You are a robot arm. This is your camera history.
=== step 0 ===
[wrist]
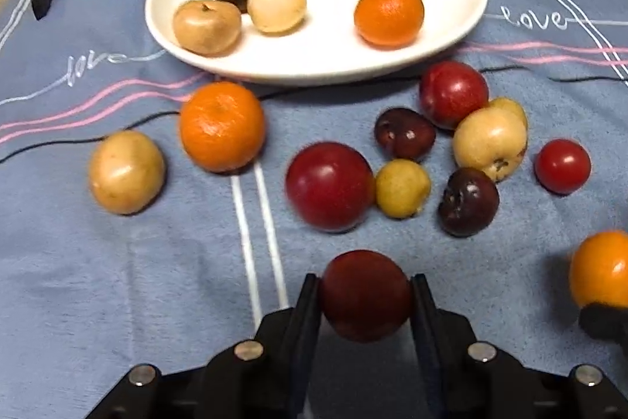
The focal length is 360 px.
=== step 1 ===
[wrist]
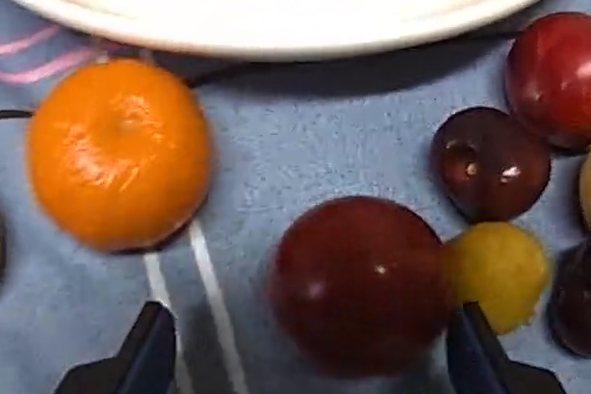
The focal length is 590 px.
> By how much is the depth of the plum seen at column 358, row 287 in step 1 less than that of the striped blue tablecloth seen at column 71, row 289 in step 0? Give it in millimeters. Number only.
29
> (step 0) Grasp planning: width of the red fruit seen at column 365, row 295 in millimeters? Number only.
29
